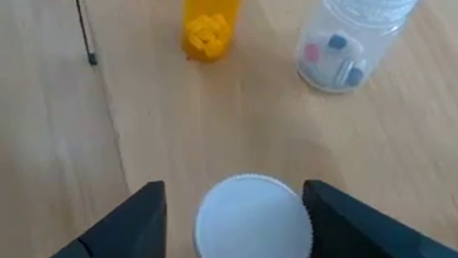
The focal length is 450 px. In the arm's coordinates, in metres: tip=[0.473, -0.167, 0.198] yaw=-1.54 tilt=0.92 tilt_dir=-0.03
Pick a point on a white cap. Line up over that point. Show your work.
White cap: at (253, 235)
Where the gripper would land: (242, 197)
Error right in the picture ≈ 0.000 m
Error up in the picture ≈ -0.013 m
Picture right, in the arm's axes = (cos(yaw), sin(yaw)) = (cos(-1.54), sin(-1.54)) = (0.031, -1.000)
Picture up, in the arm's axes = (-sin(yaw), cos(yaw)) = (1.000, 0.031)
Move = error right × picture right + error up × picture up = 0.000 × (0.031, -1.000) + (-0.013) × (1.000, 0.031) = (-0.013, 0.000) m
Goal = tip + move = (0.473, -0.167) + (-0.013, 0.000) = (0.460, -0.167) m
Distance to move = √((-0.013)² + 0.000²) = 0.013 m
Lined up to begin with (within 0.02 m)? 0.013 < 0.02, so yes
